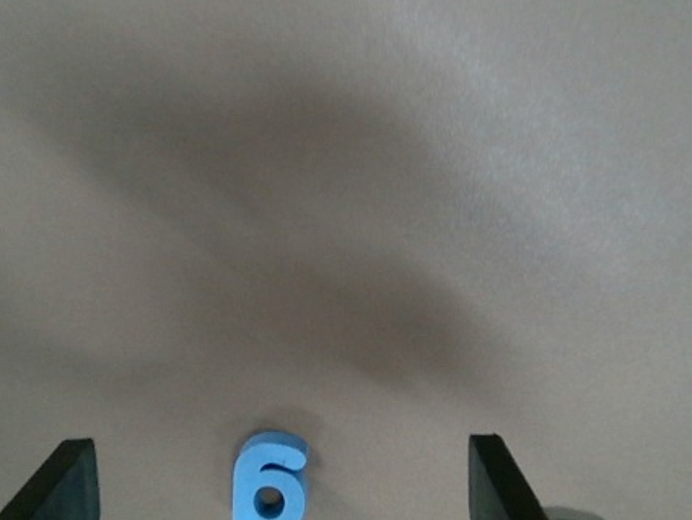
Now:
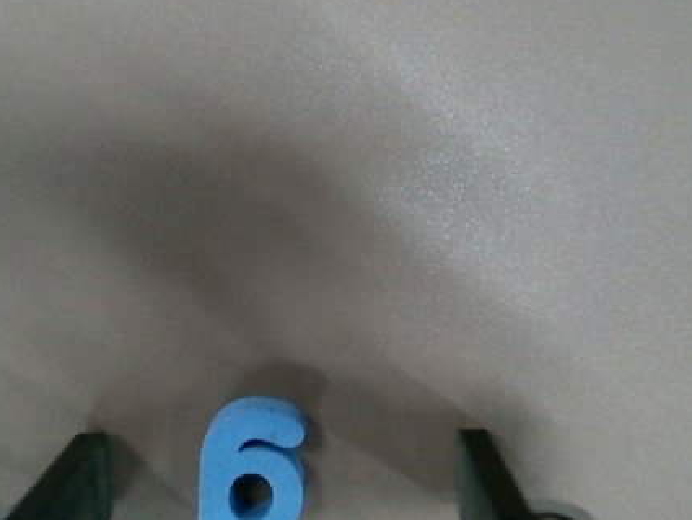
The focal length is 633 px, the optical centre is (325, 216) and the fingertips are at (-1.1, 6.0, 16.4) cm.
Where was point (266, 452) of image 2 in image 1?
[279, 472]
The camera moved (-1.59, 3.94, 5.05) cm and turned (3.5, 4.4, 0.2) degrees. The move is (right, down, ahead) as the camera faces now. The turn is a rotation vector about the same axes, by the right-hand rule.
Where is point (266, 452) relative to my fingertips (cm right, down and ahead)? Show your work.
Match in image 1: (279, 472)
Lens distortion: small
Corrected for the turn = (279, 472) rotated by (-3.5, -4.4, -0.2) degrees = (229, 521)
Shift in y = 521 − 452 = 69 px
Pixels from centre = 521 − 216 = 305 px
Depth = (focal length × move down − pixels from centre × move ahead) / shift = (633 × 3.94 − 305 × 5.05) / 69 = (2494.02 − 1540.25) / 69 = 953.77 / 69 = 13.8 cm
Right of the camera = (x − centre x) × depth / focal length = (266 − 325) × 13.8 / 633 = -1.3 cm
Down from the camera = (y − centre y) × depth / focal length = (452 − 216) × 13.8 / 633 = 5.1 cm
Offset = (right, down, depth) − fingertips = (-1.3, 5.1, 13.8) − (-1.1, 6.0, 16.4) = (-0.2, -0.9, -2.6) cm
Between the fingers? maybe
